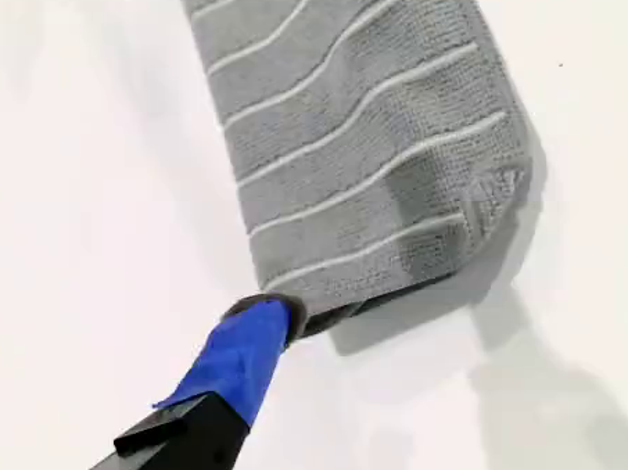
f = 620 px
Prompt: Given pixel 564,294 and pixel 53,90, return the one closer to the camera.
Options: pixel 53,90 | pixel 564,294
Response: pixel 564,294

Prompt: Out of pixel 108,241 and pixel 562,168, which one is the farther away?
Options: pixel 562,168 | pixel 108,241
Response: pixel 108,241

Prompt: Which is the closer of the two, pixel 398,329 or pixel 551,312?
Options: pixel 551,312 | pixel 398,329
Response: pixel 551,312

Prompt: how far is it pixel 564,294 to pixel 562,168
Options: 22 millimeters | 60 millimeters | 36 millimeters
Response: 36 millimeters

